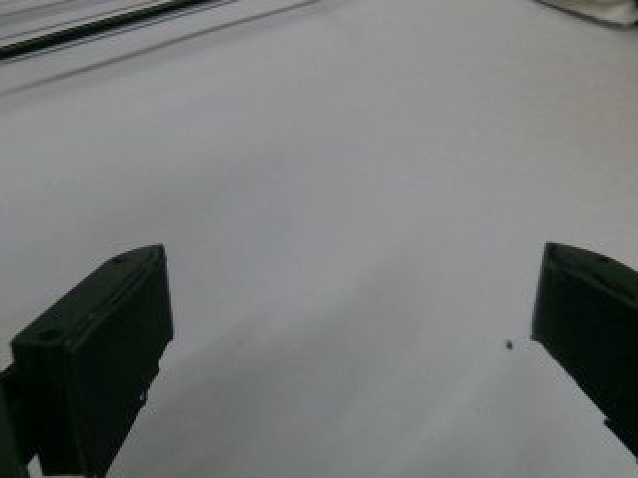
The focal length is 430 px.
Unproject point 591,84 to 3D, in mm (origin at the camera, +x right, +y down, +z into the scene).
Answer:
(151, -86, 243)

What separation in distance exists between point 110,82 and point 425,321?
168 millimetres

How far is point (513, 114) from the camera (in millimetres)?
216

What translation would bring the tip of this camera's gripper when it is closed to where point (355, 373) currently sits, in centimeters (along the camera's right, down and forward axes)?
(0.4, 3.3, 1.6)

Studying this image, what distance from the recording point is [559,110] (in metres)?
0.223

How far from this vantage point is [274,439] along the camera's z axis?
11.6cm

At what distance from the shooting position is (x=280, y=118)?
19.1 cm

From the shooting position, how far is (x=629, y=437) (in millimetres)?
74

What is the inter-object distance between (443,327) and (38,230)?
5.47 inches

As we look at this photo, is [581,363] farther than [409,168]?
No

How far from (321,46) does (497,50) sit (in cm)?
10.3

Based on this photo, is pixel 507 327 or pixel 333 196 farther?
pixel 333 196

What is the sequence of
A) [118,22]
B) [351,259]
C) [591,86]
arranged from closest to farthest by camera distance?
[351,259] → [118,22] → [591,86]

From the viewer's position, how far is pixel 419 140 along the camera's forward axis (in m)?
0.195

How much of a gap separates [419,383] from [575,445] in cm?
4.7

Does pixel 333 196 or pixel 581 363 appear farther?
pixel 333 196

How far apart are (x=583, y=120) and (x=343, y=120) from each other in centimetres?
12.5

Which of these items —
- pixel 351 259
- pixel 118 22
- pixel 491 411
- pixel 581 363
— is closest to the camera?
pixel 581 363

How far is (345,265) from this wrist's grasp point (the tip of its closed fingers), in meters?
0.038

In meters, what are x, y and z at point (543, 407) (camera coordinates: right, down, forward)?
(0.068, 0.051, 0.132)

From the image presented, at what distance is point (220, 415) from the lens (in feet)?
0.386

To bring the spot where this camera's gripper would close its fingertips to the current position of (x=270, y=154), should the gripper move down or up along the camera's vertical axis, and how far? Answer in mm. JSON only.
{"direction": "up", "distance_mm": 42}

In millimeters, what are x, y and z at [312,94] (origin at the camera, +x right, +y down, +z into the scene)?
(-3, -68, 204)

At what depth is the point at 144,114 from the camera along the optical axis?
0.181 metres

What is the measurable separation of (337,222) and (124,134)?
0.094m

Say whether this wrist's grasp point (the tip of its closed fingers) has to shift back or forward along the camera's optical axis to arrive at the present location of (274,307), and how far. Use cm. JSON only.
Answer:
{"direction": "forward", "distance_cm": 2.5}

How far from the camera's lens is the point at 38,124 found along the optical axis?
0.170m
